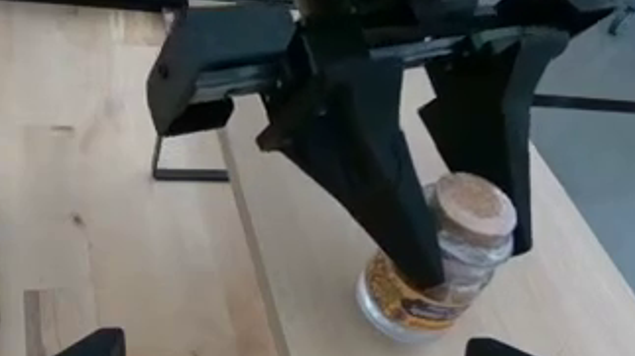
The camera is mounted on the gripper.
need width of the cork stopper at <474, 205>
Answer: 2.9 centimetres
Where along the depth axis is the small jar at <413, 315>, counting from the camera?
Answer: 23.8 centimetres
